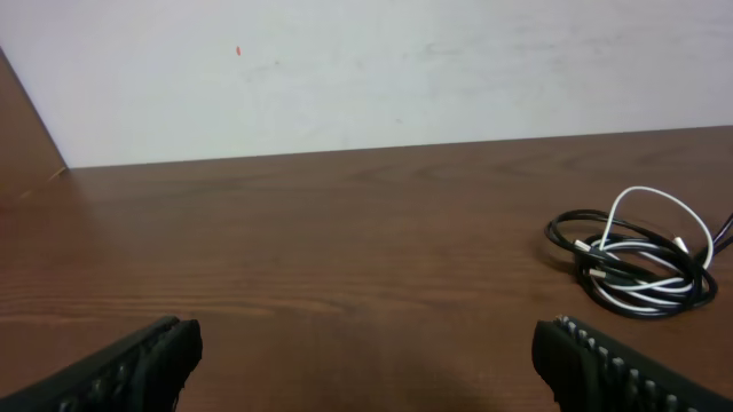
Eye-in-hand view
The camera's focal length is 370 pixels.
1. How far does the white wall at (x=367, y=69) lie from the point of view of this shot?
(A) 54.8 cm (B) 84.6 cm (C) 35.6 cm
(A)
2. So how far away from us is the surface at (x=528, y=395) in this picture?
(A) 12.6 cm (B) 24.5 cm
(B)
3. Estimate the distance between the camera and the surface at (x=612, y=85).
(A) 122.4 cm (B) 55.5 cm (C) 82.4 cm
(B)
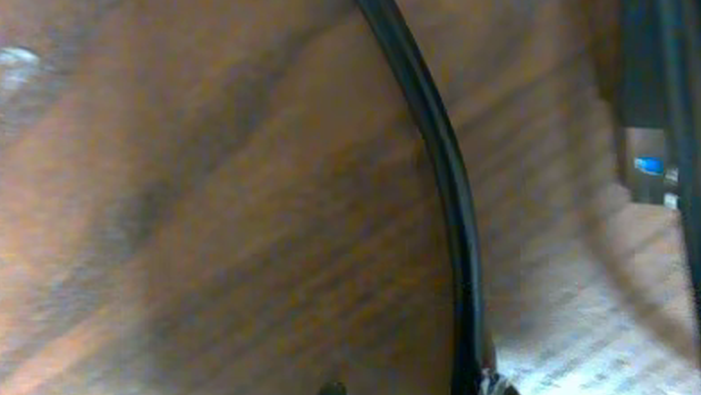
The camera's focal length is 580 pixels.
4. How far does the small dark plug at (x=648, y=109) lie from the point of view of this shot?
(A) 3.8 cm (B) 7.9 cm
(B)
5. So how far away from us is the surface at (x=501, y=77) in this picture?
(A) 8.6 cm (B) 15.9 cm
(A)
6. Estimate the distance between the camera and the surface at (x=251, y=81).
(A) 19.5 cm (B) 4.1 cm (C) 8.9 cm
(C)
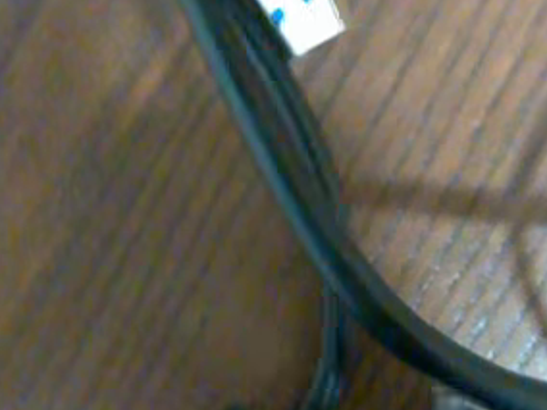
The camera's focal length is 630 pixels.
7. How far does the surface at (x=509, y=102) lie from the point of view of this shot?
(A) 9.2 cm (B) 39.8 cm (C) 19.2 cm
(A)
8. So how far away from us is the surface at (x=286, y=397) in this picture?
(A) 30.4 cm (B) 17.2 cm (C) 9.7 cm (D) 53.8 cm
(C)
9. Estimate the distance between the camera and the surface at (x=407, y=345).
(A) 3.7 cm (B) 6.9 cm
(B)
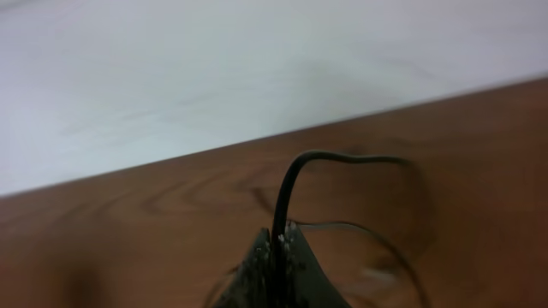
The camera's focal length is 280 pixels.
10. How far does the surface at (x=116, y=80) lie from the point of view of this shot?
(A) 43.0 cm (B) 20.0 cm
(A)
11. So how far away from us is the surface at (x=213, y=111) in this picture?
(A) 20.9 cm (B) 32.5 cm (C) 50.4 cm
(C)
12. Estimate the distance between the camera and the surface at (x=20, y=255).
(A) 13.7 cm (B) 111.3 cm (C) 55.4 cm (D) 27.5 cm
(C)
